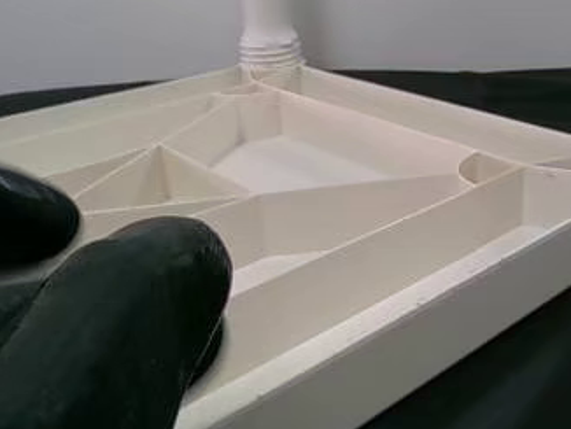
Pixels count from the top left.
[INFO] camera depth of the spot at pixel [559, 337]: 0.263 m
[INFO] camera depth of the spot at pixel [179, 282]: 0.087 m
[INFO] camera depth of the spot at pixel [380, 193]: 0.309 m
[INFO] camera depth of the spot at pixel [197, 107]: 0.504 m
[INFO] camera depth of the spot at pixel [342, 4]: 0.606 m
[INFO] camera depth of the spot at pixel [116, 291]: 0.075 m
